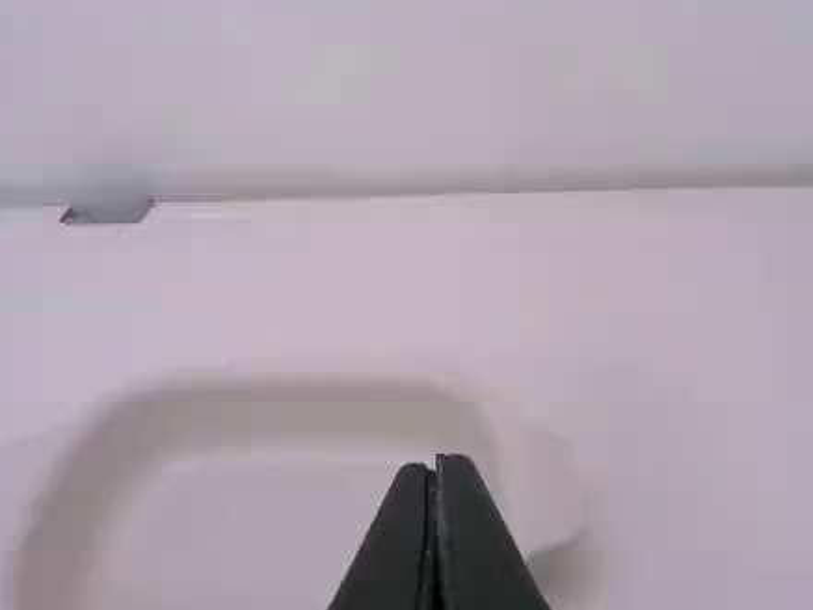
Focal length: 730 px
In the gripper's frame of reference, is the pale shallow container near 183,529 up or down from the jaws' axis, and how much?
18 cm down.

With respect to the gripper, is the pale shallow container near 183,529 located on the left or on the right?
Left.

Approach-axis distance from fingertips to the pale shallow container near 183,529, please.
16 cm.

